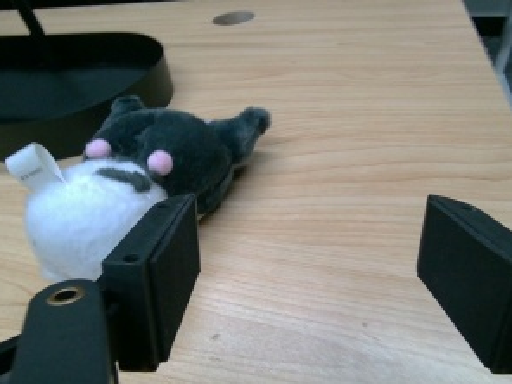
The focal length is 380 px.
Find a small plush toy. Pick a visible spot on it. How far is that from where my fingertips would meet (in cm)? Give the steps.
Where the fingertips would meet: pixel (307, 229), depth ~ 11.2 cm
Small plush toy: pixel (163, 154), depth ~ 16.1 cm
Forward = object depth - fingertip depth = 16.1 - 11.2 = 4.9 cm
Right of the fingertips ~ -5.8 cm
Down from the fingertips ~ -2.9 cm
Straight-line distance = sqrt(forward**2 + right**2 + down**2) = sqrt(4.9**2 + (-5.8)**2 + (-2.9)**2) = 8.1 cm
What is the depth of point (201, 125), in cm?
18.5
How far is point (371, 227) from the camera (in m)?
0.178
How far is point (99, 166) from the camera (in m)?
0.150
